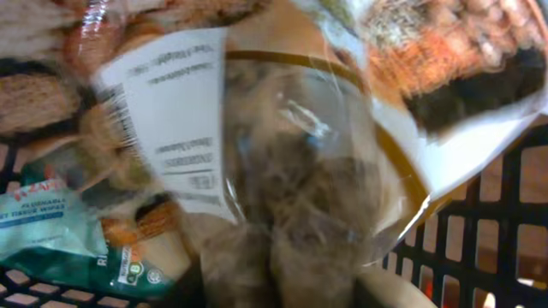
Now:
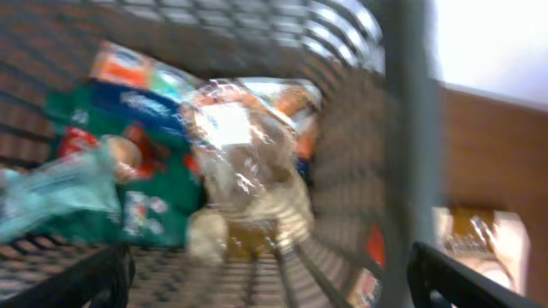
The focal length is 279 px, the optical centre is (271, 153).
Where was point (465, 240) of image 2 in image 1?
out of view
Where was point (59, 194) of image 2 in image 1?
[32, 228]
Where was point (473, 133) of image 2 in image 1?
out of view
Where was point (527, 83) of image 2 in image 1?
out of view
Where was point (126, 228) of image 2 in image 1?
[118, 276]
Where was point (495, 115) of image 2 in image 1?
out of view
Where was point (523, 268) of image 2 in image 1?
out of view
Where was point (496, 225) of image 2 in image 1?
out of view
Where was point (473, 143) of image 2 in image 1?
out of view
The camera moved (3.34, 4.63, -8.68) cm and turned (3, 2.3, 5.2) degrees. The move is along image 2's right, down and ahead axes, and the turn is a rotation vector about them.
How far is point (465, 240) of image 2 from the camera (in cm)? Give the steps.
Same point in image 1: out of view, so can't triangulate
Estimated depth ≈ 40.2 cm
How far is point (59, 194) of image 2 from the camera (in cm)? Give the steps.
Same point in image 1: (32, 228)
Lens distortion: small
Without the rotation = (32, 228) rotated by (-3, -2.3, -5.2) degrees = (16, 270)
Parallax in y = 270 - 194 = 76 px
Pixels from centre = 270 - 153 = 117 px
Depth = (focal length · move down - pixels from centre · move ahead) / parallax = (279 · 4.63 - 117 · (-8.68)) / 76 = (1291.77 - (-1015.56)) / 76 = 2307.33 / 76 = 30.4 cm
